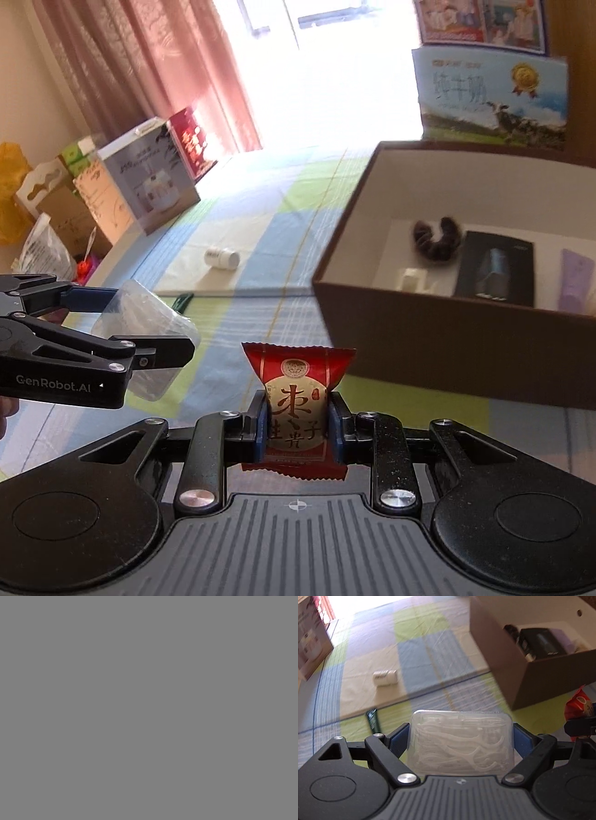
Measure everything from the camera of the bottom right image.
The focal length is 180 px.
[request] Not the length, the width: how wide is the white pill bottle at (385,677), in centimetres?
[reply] 3.0 centimetres, roughly.
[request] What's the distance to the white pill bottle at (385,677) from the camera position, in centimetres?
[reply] 32.6 centimetres, roughly.
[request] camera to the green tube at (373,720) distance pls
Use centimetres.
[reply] I'd estimate 29.0 centimetres.
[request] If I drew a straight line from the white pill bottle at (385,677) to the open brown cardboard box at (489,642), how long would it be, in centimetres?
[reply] They're about 20.6 centimetres apart.
